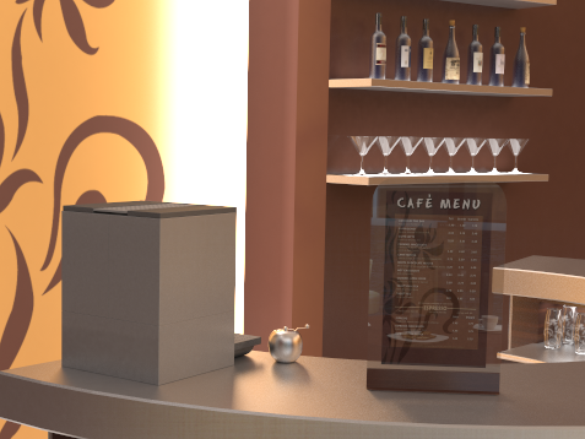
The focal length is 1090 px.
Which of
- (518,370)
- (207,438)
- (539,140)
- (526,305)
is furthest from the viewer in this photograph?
(539,140)

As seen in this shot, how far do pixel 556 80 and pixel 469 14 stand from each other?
2.32 ft

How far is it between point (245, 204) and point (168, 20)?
140 centimetres

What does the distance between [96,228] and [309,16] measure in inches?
115

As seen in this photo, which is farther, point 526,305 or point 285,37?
point 285,37

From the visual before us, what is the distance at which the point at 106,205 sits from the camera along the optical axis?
2269 millimetres

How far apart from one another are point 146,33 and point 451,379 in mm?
3225

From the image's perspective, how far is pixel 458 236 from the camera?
212cm

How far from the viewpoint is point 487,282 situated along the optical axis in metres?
2.12

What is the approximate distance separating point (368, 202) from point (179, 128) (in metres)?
0.97

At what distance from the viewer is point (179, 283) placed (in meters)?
2.15

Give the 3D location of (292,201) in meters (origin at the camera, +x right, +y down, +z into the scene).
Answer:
(0.00, -0.10, 5.97)

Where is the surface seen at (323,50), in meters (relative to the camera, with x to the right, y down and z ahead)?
(0.13, -0.75, 4.86)

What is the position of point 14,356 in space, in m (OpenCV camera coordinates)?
(-1.16, 0.57, 4.49)

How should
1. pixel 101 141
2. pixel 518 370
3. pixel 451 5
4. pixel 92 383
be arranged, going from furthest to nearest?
pixel 451 5 → pixel 101 141 → pixel 518 370 → pixel 92 383

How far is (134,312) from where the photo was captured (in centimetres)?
215

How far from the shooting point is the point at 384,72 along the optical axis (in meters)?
4.84

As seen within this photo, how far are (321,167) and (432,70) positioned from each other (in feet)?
2.33

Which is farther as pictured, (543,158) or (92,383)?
(543,158)

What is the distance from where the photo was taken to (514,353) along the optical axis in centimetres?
393

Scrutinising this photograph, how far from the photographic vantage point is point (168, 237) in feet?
6.95

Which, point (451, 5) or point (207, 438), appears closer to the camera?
point (207, 438)

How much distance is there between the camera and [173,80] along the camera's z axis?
16.9 feet
